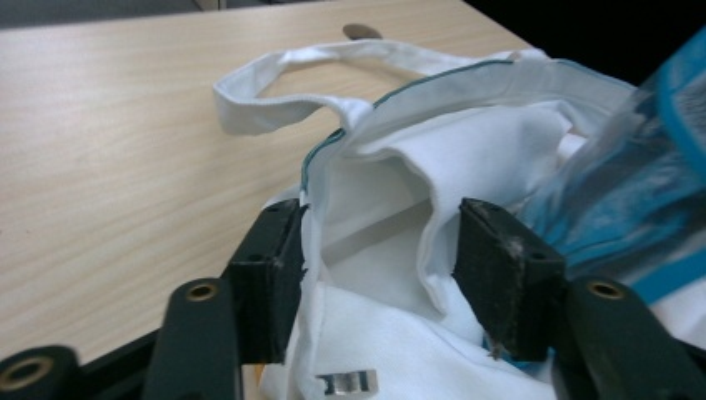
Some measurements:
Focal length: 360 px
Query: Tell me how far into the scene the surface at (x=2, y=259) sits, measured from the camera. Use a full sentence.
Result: In this image, the depth of the surface at (x=2, y=259) is roughly 18.5 centimetres.
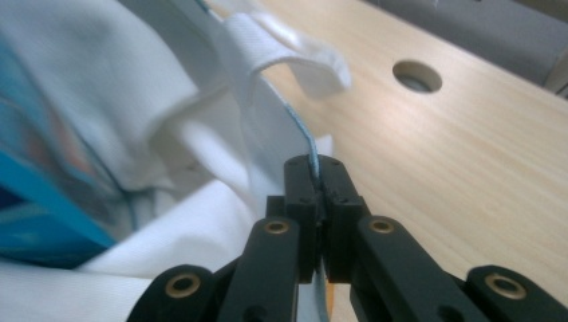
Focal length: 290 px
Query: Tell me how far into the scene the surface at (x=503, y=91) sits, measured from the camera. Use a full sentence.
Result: In this image, the depth of the surface at (x=503, y=91) is roughly 29.1 centimetres.
